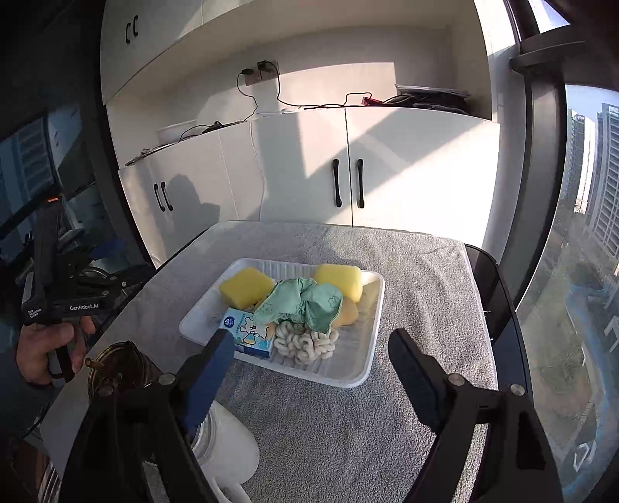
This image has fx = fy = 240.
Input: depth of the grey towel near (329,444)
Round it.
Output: 19 cm
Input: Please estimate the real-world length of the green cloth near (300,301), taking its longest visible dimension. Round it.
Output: 8 cm
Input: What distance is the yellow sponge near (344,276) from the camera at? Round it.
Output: 33 cm
